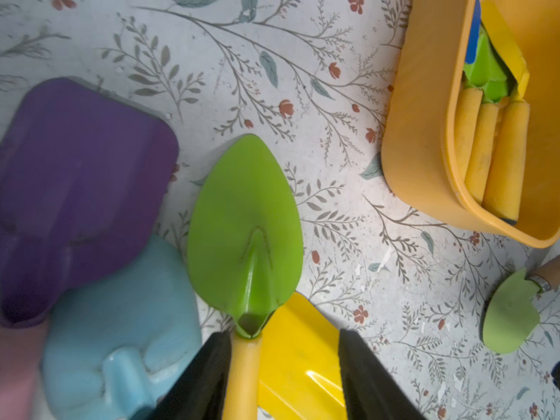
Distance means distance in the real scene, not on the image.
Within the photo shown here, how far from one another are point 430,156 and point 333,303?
0.12m

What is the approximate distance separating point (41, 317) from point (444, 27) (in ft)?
0.86

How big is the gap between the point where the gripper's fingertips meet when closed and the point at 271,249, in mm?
52

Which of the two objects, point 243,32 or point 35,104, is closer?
point 35,104

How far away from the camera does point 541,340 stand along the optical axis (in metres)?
0.30

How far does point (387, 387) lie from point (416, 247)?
17.7 centimetres

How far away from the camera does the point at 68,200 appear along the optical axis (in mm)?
102

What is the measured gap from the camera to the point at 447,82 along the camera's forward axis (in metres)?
0.14

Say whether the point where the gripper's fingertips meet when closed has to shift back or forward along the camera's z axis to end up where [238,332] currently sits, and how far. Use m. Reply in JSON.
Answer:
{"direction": "forward", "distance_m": 0.031}

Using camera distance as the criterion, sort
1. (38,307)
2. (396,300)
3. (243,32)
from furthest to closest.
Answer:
1. (396,300)
2. (243,32)
3. (38,307)

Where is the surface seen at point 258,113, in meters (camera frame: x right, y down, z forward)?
(-0.014, -0.061, 0.158)

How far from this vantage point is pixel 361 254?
0.19 meters

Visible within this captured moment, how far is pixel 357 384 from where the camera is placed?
2.92 inches

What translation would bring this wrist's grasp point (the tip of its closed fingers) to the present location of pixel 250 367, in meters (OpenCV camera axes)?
(-0.016, 0.028, 0.029)

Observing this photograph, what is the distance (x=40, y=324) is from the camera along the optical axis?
0.10 m

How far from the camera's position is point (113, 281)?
0.11 meters

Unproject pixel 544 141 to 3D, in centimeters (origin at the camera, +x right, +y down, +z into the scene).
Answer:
(23.9, -5.8, 21.2)

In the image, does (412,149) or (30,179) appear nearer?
(30,179)

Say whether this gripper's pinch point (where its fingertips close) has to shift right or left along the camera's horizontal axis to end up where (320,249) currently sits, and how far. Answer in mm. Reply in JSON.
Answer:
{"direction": "right", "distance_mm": 30}

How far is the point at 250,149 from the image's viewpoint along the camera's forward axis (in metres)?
0.15

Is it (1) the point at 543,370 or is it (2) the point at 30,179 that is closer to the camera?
(2) the point at 30,179

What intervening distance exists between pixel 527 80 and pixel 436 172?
0.572 feet

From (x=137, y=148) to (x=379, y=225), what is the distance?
17.9cm

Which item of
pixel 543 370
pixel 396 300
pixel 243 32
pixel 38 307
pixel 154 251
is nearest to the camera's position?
pixel 38 307

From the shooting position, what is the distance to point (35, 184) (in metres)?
0.10

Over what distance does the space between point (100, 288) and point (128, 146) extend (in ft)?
0.21

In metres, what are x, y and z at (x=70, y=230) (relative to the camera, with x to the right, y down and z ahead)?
(-0.089, 0.008, 0.100)
